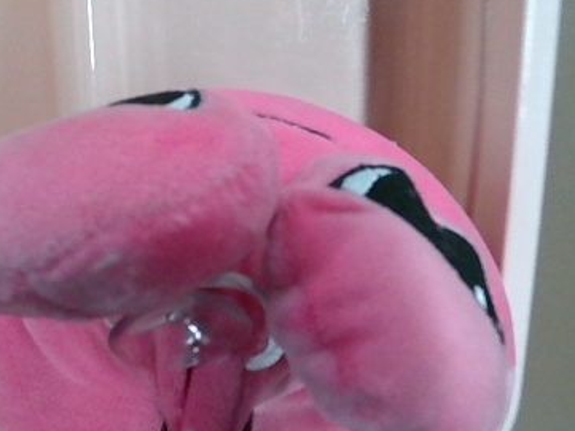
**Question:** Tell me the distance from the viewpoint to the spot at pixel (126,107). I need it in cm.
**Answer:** 13.6 cm

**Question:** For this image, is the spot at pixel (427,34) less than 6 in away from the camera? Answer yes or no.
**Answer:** no

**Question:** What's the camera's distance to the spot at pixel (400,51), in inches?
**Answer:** 13.0 in

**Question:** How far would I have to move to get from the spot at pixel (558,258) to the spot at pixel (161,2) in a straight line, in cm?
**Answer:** 27.0 cm

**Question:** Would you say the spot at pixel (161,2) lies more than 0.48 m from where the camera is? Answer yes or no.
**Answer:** no

